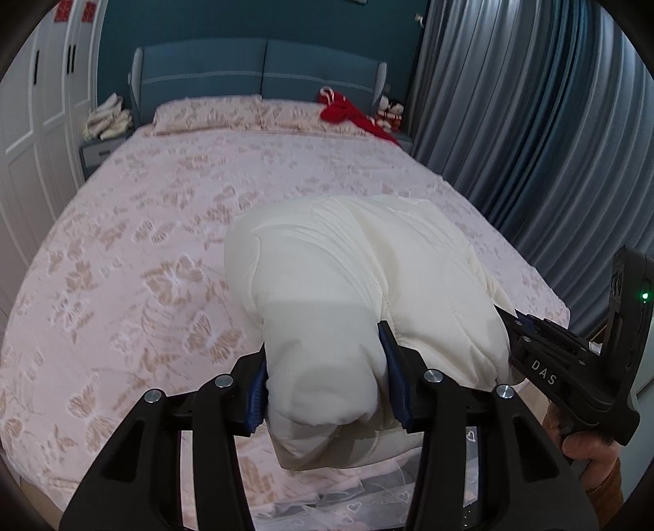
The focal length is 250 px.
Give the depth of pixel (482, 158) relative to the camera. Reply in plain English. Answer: Depth: 1.39 metres.
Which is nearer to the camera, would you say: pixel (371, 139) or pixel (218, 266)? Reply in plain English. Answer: I'd say pixel (218, 266).
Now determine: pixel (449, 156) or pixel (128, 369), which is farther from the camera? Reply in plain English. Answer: Pixel (449, 156) is the more distant one.
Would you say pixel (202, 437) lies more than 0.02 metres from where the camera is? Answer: Yes
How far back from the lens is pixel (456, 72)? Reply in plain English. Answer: The depth is 1.34 metres.
